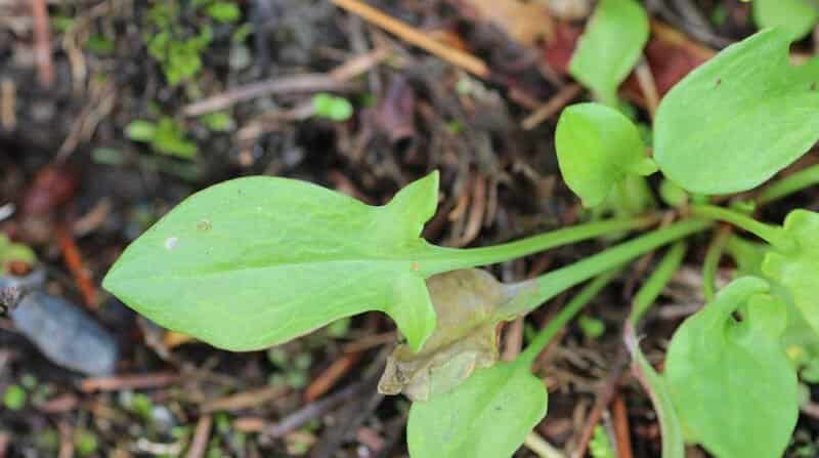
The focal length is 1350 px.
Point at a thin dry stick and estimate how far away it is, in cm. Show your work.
Location: (293, 83)
Edges: (182, 110), (389, 54)
Apparent span = sqrt((389 - 182)^2 + (110 - 54)^2) = 214 px
Physical span: about 2.3 cm
Depth = focal length * physical span / apparent span = 1350 * 2.3 / 214 = 14.5 cm
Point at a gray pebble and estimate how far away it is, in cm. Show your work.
Location: (66, 334)
Edges: (19, 303), (114, 366)
Apparent span = sqrt((114 - 19)^2 + (366 - 303)^2) = 114 px
Physical span: about 1.2 cm
Depth = focal length * physical span / apparent span = 1350 * 1.2 / 114 = 14.2 cm
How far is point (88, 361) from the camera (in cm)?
14.5
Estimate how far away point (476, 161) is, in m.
0.138
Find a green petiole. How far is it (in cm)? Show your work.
Location: (528, 244)
Edges: (420, 268), (657, 217)
Apparent span = sqrt((657 - 420)^2 + (268 - 217)^2) = 242 px
Physical span: about 2.2 cm
Depth = focal length * physical span / apparent span = 1350 * 2.2 / 242 = 12.3 cm
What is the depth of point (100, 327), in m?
0.147
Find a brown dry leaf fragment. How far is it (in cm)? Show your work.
Location: (450, 336)
Edges: (406, 396), (493, 278)
Apparent span = sqrt((493 - 406)^2 + (396 - 278)^2) = 147 px
Physical span: about 1.3 cm
Depth = focal length * physical span / apparent span = 1350 * 1.3 / 147 = 11.9 cm
